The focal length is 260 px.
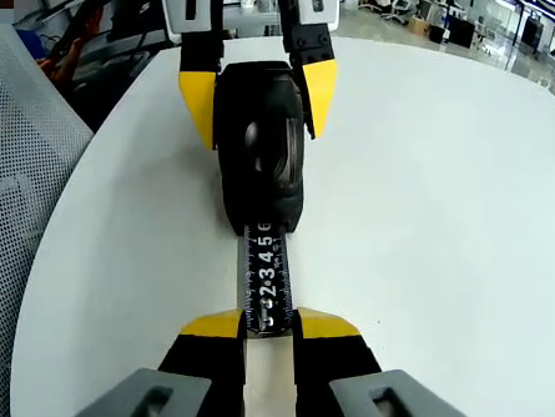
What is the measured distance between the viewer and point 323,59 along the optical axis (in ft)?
0.423

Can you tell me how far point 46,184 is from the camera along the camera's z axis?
7.24 inches

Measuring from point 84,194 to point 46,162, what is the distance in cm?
7.2

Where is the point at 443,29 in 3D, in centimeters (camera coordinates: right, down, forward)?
(288.8, -292.5, 304.9)

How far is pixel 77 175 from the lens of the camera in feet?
0.636

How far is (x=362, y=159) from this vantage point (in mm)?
206

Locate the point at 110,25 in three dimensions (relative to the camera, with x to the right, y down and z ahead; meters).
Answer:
(-0.712, -0.771, 0.759)

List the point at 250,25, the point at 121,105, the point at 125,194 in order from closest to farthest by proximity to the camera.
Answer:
the point at 125,194, the point at 121,105, the point at 250,25

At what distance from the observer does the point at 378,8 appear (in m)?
3.682

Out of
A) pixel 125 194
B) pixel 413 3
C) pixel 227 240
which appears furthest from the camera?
pixel 413 3

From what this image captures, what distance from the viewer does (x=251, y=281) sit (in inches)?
5.14

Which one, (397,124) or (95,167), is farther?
(397,124)

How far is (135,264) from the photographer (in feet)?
0.479

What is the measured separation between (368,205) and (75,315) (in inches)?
8.18

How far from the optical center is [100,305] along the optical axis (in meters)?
0.126

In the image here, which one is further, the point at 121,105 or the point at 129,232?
the point at 121,105

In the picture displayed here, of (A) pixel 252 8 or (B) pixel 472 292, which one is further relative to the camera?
(A) pixel 252 8

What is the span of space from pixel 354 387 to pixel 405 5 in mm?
5543

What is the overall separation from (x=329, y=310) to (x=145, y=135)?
22.2cm

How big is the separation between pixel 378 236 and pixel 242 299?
0.300ft

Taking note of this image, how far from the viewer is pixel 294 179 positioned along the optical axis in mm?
132

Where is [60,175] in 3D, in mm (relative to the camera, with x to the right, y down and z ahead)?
(-220, -29, 201)

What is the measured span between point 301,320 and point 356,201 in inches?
4.07
